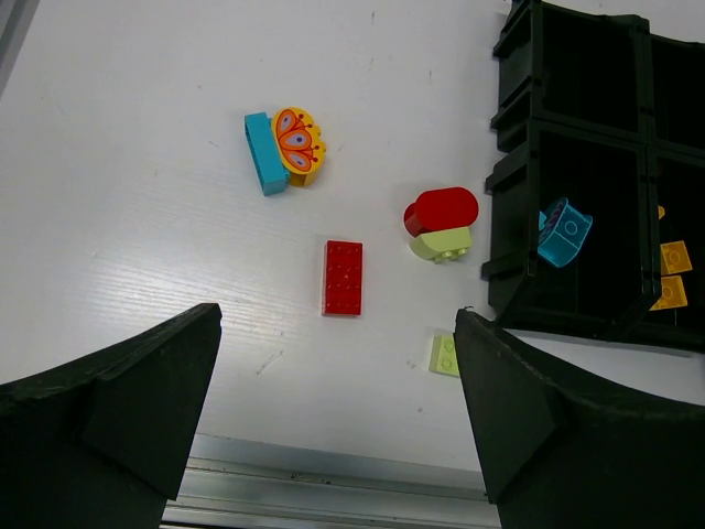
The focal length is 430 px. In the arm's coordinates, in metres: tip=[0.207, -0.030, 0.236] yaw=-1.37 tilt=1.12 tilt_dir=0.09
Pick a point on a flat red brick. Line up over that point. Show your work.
Flat red brick: at (343, 277)
Where the gripper would land: (285, 346)
Offset right in the image: about 0.045 m
Offset up in the image: about 0.059 m
Image right, in the arm's axes = (cos(yaw), sin(yaw)) = (cos(-1.37), sin(-1.37)) = (0.199, -0.980)
Image up, in the arm's axes = (-sin(yaw), cos(yaw)) = (0.980, 0.199)
Move = offset right * image right + offset up * image up = 0.045 * (0.199, -0.980) + 0.059 * (0.980, 0.199) = (0.067, -0.032) m
New position = tip + move = (0.207, -0.030) + (0.067, -0.032) = (0.274, -0.062) m
Length of the move = sqrt(0.067^2 + (-0.032)^2) = 0.074 m
Already lined up (within 0.02 m)? 0.074 >= 0.02, so no
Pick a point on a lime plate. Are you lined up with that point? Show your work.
Lime plate: at (445, 355)
Where the gripper would land: (285, 346)
Offset right in the image: about 0.139 m
Offset up in the image: about -0.005 m
Image right, in the arm's axes = (cos(yaw), sin(yaw)) = (cos(-1.37), sin(-1.37)) = (0.199, -0.980)
Image up, in the arm's axes = (-sin(yaw), cos(yaw)) = (0.980, 0.199)
Move = offset right * image right + offset up * image up = 0.139 * (0.199, -0.980) + (-0.005) * (0.980, 0.199) = (0.023, -0.137) m
New position = tip + move = (0.207, -0.030) + (0.023, -0.137) = (0.230, -0.167) m
Length of the move = sqrt(0.023^2 + (-0.137)^2) = 0.139 m
Lined up (within 0.02 m)? 0.139 >= 0.02, so no
